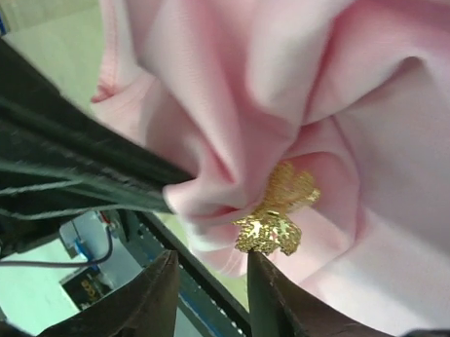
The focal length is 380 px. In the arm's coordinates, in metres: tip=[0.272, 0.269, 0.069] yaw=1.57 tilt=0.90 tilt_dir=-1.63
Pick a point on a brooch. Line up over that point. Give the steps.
Brooch: pixel (276, 217)
Going straight down, the gripper lands at: (231, 246)
Gap right in the image ≈ 0.007 m
Gap up in the image ≈ 0.013 m
Image right, in the arm's axes = (cos(yaw), sin(yaw)) = (cos(1.57), sin(1.57)) = (0.001, 1.000)
Image up, in the arm's axes = (-sin(yaw), cos(yaw)) = (-1.000, 0.001)
Move = gap right * image right + gap up * image up = 0.007 * (0.001, 1.000) + 0.013 * (-1.000, 0.001) = (-0.013, 0.007) m
Goal = tip + move = (0.272, 0.269) + (-0.013, 0.007) = (0.259, 0.276) m
Length of the move = sqrt((-0.013)^2 + 0.007^2) = 0.015 m
Lined up to begin with (within 0.02 m)? 0.015 < 0.02, so yes
